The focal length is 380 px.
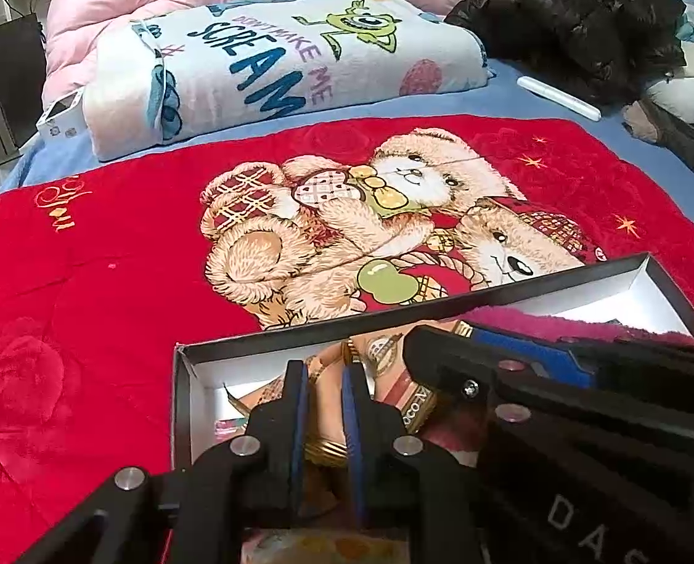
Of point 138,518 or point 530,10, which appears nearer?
point 138,518

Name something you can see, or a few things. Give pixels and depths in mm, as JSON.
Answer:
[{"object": "pink plush toy", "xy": [567, 325], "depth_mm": 159}, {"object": "tan snack packet", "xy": [321, 424], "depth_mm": 116}, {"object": "folded cartoon blanket", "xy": [284, 66], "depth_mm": 394}, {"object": "red blanket", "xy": [74, 314], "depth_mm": 202}]

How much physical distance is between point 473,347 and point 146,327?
0.183 meters

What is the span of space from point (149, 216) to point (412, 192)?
0.718ft

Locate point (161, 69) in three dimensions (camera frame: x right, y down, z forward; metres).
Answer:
(-0.205, -0.238, 0.336)

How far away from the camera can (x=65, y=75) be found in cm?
52.6

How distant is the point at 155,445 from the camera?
15.4cm

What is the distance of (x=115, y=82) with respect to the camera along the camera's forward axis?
0.330m

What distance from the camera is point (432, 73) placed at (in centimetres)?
48.7

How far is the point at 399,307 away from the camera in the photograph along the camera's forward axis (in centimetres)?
17.5

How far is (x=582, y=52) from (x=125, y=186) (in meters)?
0.719

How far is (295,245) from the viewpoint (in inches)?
10.17

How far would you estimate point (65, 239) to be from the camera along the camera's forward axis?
0.815 feet

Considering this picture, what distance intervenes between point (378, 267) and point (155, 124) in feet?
1.010

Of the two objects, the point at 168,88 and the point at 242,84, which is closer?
the point at 168,88

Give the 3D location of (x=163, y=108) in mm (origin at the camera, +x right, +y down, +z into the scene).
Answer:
(-203, -194, 354)

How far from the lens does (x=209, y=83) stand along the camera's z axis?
0.364 meters
